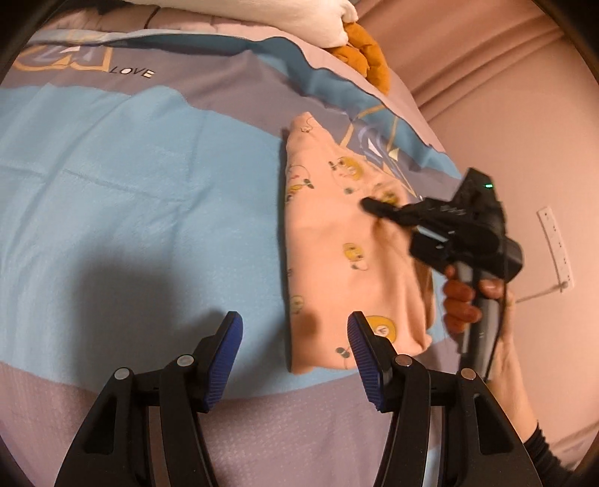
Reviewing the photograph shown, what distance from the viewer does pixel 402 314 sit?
0.174m

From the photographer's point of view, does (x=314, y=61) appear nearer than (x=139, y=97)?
No

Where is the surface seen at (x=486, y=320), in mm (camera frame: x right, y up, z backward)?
(168, -57, -151)

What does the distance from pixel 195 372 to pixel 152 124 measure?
0.624 ft

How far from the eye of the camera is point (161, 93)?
0.480 feet

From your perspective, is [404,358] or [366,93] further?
[366,93]

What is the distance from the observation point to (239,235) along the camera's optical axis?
0.536 ft

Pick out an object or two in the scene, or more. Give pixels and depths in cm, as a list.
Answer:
- peach garment (337,255): 18.0 cm
- bed (131,180): 12.3 cm

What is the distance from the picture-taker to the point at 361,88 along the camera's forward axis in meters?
0.316

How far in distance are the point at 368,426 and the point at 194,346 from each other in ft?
0.547

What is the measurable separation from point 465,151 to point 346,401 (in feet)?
4.796

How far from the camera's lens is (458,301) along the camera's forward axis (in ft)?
0.574

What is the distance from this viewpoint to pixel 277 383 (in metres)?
0.136

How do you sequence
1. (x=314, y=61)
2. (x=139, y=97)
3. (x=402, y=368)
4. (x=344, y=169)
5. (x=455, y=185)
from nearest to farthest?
(x=402, y=368)
(x=139, y=97)
(x=344, y=169)
(x=314, y=61)
(x=455, y=185)

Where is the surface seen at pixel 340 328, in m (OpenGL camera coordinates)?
(0.028, -0.049, -0.151)

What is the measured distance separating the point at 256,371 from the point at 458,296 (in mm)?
181

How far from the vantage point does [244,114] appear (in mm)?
219

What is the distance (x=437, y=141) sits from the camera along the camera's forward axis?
706 mm
